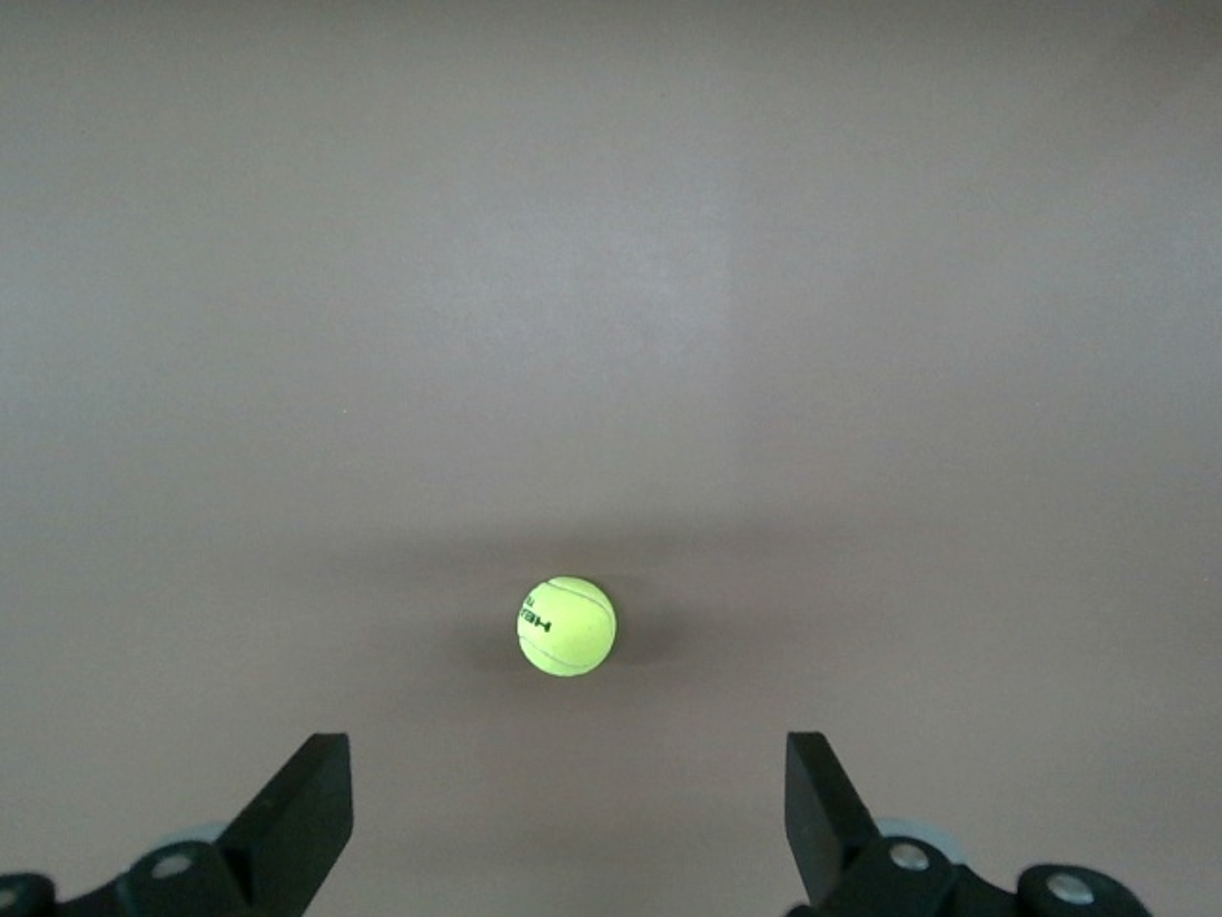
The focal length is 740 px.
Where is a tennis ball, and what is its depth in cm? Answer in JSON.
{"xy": [566, 619], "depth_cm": 47.2}
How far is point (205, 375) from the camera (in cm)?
51.0
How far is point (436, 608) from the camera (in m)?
0.530
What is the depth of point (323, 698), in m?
0.535
